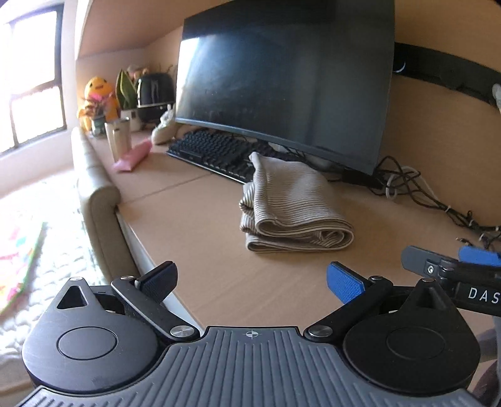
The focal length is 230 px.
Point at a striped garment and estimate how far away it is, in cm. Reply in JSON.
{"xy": [287, 205], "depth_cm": 33.0}
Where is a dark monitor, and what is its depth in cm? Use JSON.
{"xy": [294, 74], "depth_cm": 44.8}
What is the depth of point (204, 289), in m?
0.284
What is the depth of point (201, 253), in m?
0.343
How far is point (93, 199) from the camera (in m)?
0.420
